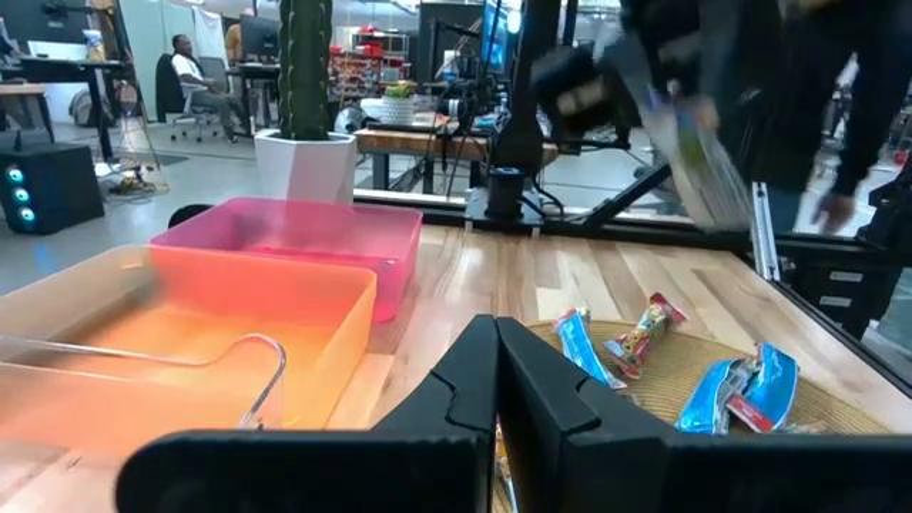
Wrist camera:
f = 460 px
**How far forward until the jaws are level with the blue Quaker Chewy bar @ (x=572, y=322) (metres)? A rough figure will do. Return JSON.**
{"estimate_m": 0.28}

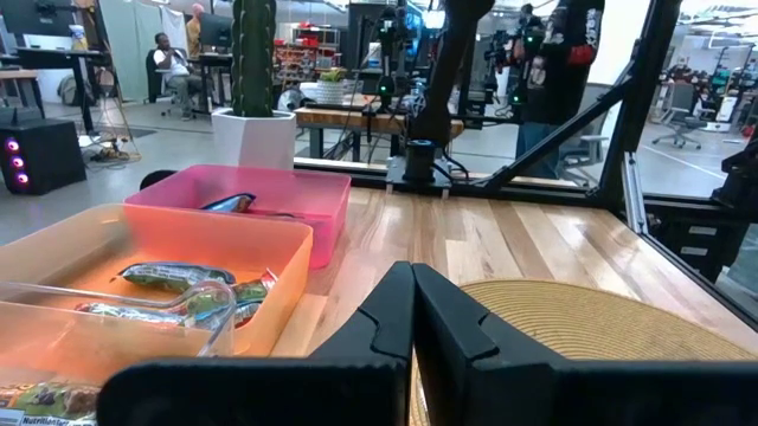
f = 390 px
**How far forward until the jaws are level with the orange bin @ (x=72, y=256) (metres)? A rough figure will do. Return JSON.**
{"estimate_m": 0.26}

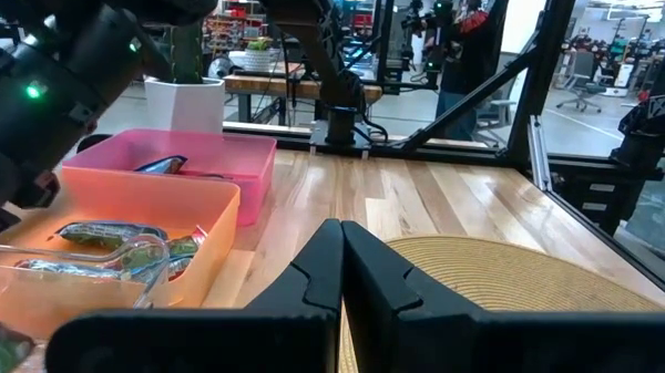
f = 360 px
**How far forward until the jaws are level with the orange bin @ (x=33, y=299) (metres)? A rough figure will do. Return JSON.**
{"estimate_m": 0.13}

